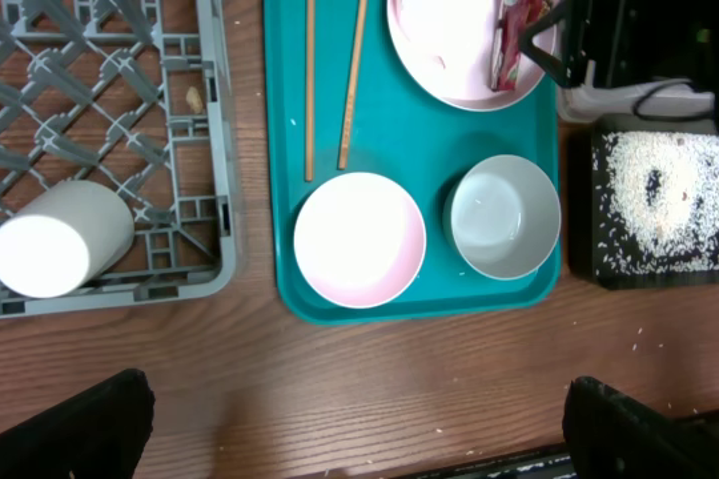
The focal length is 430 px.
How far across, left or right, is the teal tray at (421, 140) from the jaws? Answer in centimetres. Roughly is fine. 6 centimetres right
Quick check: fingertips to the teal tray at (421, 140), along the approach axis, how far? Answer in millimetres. about 371 millimetres
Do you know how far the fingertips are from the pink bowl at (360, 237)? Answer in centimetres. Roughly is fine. about 32 centimetres
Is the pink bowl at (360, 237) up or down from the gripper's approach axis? down
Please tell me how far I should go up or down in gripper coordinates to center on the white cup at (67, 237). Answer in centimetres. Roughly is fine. 5 centimetres down
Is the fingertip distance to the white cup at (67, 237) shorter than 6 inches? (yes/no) no
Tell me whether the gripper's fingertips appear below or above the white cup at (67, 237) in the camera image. below
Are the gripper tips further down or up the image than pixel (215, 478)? up
